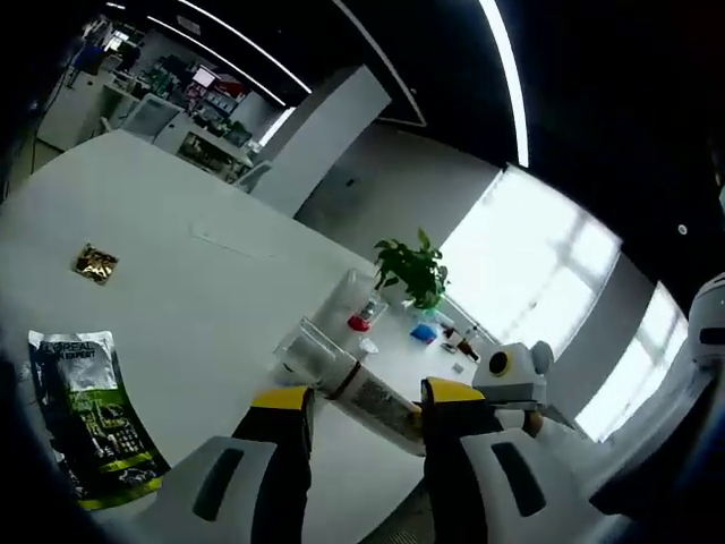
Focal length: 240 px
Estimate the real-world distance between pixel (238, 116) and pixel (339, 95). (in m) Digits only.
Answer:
3.04
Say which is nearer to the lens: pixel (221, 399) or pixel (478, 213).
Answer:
pixel (221, 399)
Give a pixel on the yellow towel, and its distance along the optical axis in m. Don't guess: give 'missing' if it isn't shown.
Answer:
missing
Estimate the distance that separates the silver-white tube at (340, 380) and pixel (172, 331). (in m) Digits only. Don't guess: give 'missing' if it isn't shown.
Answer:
0.24
